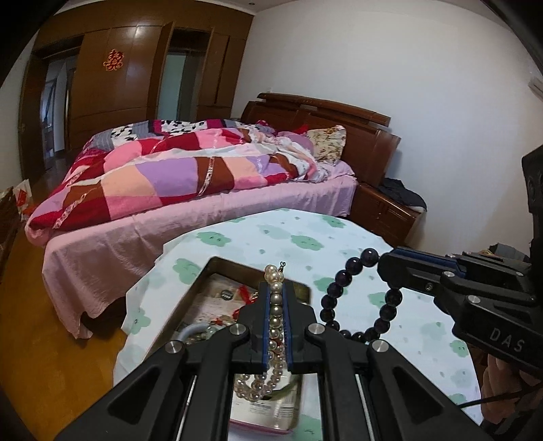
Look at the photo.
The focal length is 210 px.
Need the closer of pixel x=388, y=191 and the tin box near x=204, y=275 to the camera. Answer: That's the tin box near x=204, y=275.
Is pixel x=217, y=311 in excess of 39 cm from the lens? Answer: nope
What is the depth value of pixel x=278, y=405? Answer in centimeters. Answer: It's 16.5 cm away.
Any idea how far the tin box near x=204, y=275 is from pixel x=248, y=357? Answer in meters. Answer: Estimated: 0.220 m.
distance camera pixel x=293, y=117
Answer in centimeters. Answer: The depth is 196.5 cm.
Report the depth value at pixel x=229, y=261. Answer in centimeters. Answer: 28.5 cm or so.
